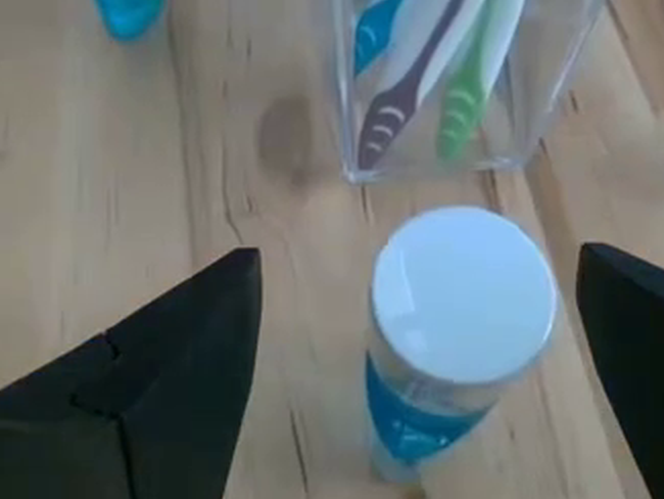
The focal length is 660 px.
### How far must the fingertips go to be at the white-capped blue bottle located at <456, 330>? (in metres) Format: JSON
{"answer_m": 0.034}

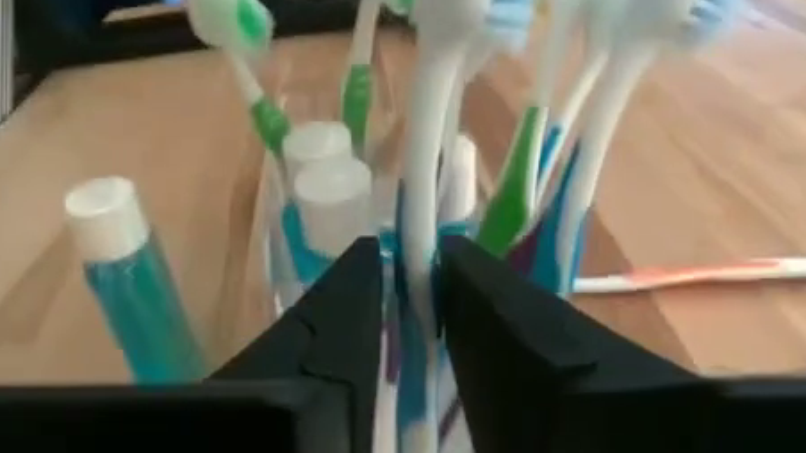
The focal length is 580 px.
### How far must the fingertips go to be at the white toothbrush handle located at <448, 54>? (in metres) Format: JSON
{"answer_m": 0.041}

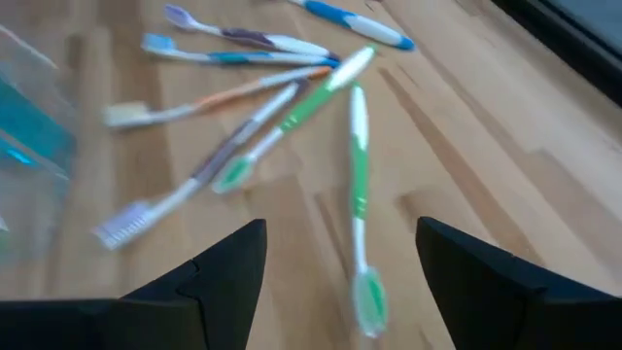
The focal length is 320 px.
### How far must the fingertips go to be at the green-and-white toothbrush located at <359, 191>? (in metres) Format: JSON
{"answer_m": 0.096}

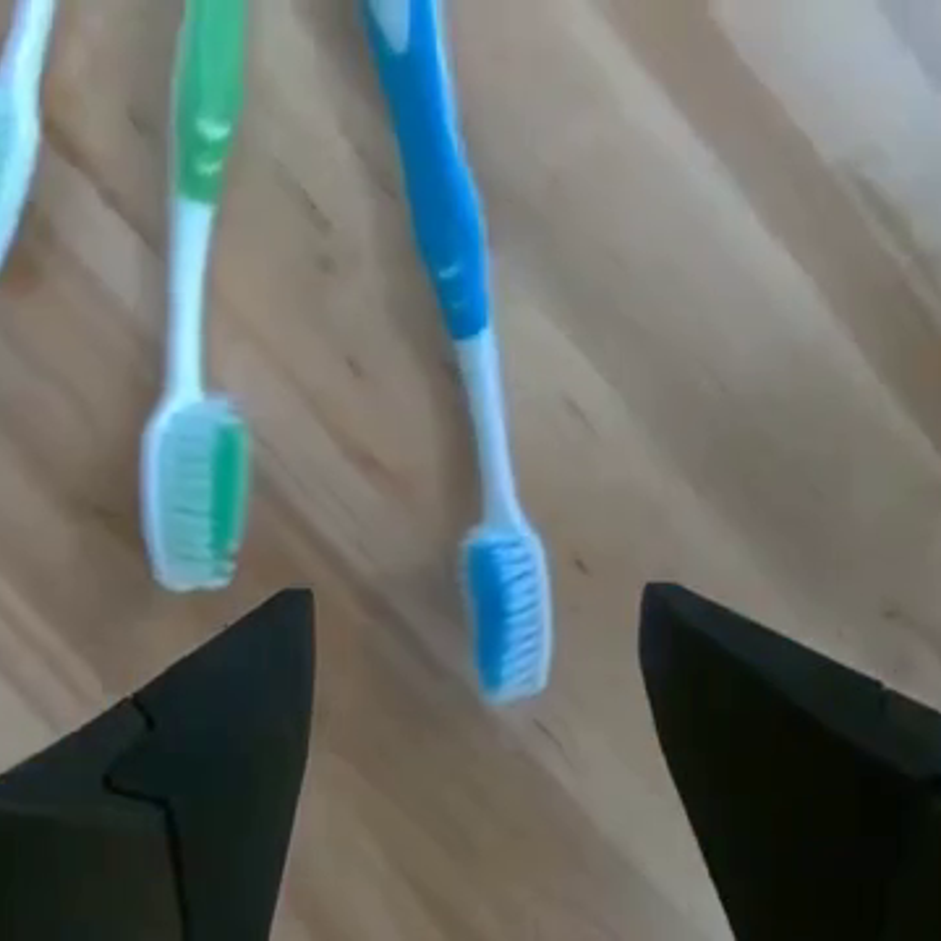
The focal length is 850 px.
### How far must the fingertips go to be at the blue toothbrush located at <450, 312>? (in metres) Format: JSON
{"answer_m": 0.058}

